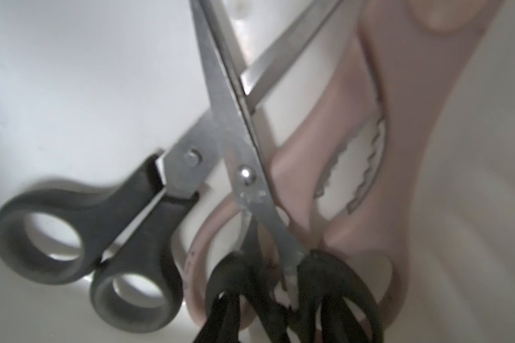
Q: In 3D, how far are the fingertips from the topmost black-handled scissors at (247,181)?
a: 4.7 cm b: 7.4 cm c: 3.0 cm
A: a
Q: how far is the hand from the storage box at (29,22) at the finger tips
a: 20.9 cm b: 74.4 cm c: 39.4 cm d: 11.1 cm
A: d
